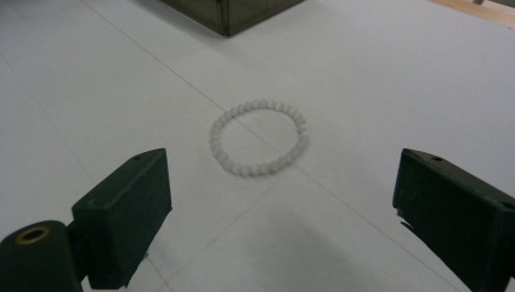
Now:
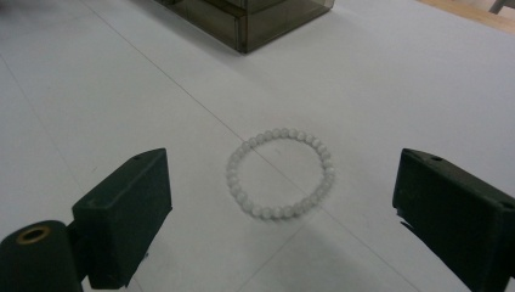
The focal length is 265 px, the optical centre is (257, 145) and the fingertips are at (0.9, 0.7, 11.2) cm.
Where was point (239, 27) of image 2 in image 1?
[222, 11]
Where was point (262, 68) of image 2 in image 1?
[245, 49]
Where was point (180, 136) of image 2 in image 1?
[166, 110]
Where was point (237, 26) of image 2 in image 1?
[219, 10]
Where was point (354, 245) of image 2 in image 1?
[324, 195]
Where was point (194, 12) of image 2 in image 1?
[180, 0]
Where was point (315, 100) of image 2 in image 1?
[292, 76]
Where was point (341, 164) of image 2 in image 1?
[315, 130]
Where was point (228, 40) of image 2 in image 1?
[212, 25]
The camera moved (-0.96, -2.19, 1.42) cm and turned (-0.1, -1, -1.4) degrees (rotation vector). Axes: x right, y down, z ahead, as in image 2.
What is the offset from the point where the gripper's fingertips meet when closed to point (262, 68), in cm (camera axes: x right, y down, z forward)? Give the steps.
Same point in image 1: (245, 49)
Lens distortion: small
With the camera's turn undone = (245, 49) rotated by (0.1, 1, 1.4) degrees = (252, 48)
Disparity in y = 48 - 68 = -20 px
Pixels from centre = 48 - 145 = -97 px
Depth = (focal length * move down - pixels from centre * move ahead) / disparity = (265 * (-2.19) - (-97) * 1.42) / (-20) = (-580.35 - (-137.74)) / (-20) = -442.61 / (-20) = 22.1 cm
Right of the camera = (x - centre x) * depth / focal length = (262 - 257) * 22.1 / 265 = 0.4 cm
Down from the camera = (y - centre y) * depth / focal length = (68 - 145) * 22.1 / 265 = -6.4 cm
Offset = (right, down, depth) - fingertips = (0.4, -6.4, 22.1) - (0.9, 0.7, 11.2) = (-0.5, -7.1, 10.9) cm
Between the fingers? no
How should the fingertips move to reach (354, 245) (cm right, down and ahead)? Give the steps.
Same point in image 1: (324, 195)
Lens distortion: small
With the camera's turn undone = (324, 195) rotated by (0.1, 1, 1.4) degrees = (328, 196)
Disparity in y = 196 - 245 = -49 px
Pixels from centre = 196 - 145 = 51 px
Depth = (focal length * move down - pixels from centre * move ahead) / disparity = (265 * (-2.19) - 51 * 1.42) / (-49) = (-580.35 - 72.42) / (-49) = -652.77 / (-49) = 13.3 cm
Right of the camera = (x - centre x) * depth / focal length = (354 - 257) * 13.3 / 265 = 4.9 cm
Down from the camera = (y - centre y) * depth / focal length = (245 - 145) * 13.3 / 265 = 5.0 cm
Offset = (right, down, depth) - fingertips = (4.9, 5.0, 13.3) - (0.9, 0.7, 11.2) = (4.0, 4.3, 2.1) cm
Between the fingers? no
